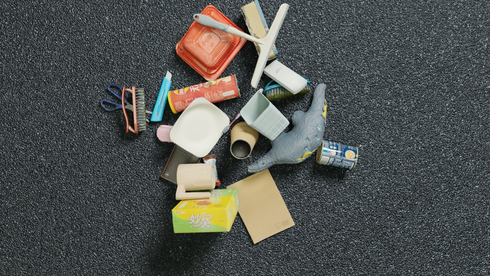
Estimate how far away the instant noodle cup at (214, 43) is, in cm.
105.5
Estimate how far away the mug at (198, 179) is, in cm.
106.3
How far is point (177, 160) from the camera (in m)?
1.12
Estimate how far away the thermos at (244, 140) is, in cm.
105.9
